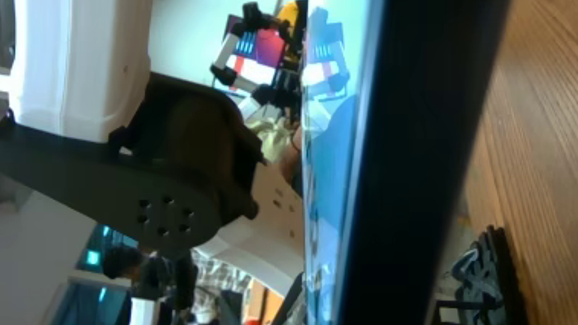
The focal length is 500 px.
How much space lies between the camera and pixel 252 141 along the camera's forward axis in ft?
1.131

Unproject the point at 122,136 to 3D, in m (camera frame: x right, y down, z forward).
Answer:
(-0.089, -0.015, 0.282)

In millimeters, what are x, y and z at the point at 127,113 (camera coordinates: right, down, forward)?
(-85, -27, 278)

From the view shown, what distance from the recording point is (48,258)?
4478mm

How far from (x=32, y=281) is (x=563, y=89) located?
4.636m

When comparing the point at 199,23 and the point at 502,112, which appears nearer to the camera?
the point at 502,112

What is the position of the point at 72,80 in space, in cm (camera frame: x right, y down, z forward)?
(-10.5, -4.1, 25.6)

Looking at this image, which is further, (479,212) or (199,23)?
(199,23)

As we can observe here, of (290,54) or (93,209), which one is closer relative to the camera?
(93,209)

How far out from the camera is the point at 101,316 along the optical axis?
4.510 metres

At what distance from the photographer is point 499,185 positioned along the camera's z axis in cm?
58.4

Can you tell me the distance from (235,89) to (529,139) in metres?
2.171

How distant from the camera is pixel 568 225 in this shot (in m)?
0.451

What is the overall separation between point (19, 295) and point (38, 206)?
28.09 inches

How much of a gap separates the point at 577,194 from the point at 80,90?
1.407 ft

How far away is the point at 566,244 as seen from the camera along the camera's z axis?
44.8 centimetres

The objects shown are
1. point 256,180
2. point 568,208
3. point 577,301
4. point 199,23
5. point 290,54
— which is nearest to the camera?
point 256,180

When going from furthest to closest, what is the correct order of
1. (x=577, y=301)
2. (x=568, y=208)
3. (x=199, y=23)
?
(x=199, y=23) > (x=568, y=208) > (x=577, y=301)

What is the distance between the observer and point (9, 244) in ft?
14.449

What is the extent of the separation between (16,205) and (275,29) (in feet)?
10.384

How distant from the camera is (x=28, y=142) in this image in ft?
0.905

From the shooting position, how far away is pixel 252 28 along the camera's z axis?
2.428m

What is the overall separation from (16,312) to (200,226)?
4601 millimetres
